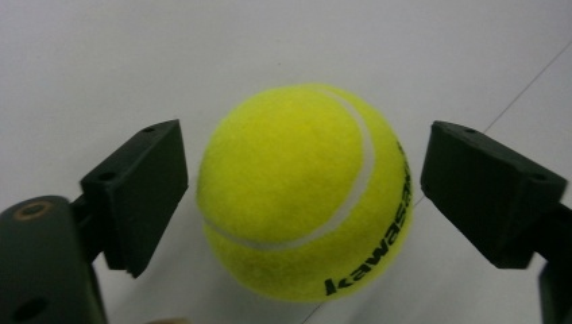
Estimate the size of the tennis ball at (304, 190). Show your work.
Physical size ~ 5.4 cm
Opposite edges: (304, 85), (304, 300)
Apparent size = 300 - 85 = 215 px
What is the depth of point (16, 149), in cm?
11.5
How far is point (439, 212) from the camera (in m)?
0.134
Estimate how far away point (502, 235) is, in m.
0.069
